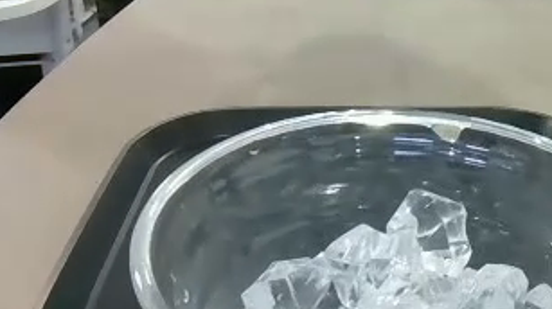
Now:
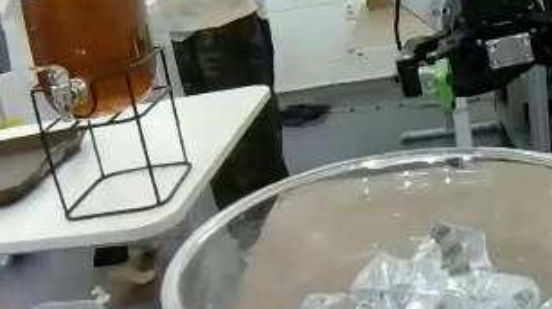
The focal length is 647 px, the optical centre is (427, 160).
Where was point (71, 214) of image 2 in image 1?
out of view
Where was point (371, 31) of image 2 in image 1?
out of view
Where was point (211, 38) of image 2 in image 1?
out of view
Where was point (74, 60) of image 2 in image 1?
out of view
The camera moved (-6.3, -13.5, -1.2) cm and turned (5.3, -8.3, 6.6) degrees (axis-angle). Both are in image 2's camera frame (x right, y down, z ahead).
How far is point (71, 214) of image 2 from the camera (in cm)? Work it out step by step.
In image 1: out of view, so can't triangulate
Estimated depth ≈ 73.2 cm
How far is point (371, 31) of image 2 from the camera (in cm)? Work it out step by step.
In image 1: out of view, so can't triangulate
Estimated depth ≈ 237.3 cm
